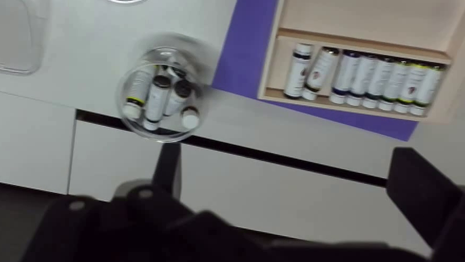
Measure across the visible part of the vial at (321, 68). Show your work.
Real size ≈ 7.9 cm
Opposite edges: (307, 99), (332, 47)
Size in the image = sqrt((332 - 307)^2 + (99 - 47)^2) = 58 px
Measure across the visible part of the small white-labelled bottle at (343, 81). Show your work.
Real size ≈ 7.8 cm
Opposite edges: (337, 103), (353, 51)
Size in the image = sqrt((353 - 337)^2 + (103 - 51)^2) = 54 px
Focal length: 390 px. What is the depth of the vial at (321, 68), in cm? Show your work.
Distance from the camera = focal length * real size / size in the image = 390 * 7.9 / 58 = 53.1 cm
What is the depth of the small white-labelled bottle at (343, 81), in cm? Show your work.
Distance from the camera = focal length * real size / size in the image = 390 * 7.8 / 54 = 56.3 cm
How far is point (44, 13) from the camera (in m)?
0.512
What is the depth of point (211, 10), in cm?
51.2
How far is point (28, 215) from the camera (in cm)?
64.3
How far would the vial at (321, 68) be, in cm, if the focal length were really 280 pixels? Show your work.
Distance from the camera = focal length * real size / size in the image = 280 * 7.9 / 58 = 38.1 cm
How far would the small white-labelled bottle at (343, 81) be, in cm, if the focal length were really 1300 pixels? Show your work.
Distance from the camera = focal length * real size / size in the image = 1300 * 7.8 / 54 = 187.8 cm
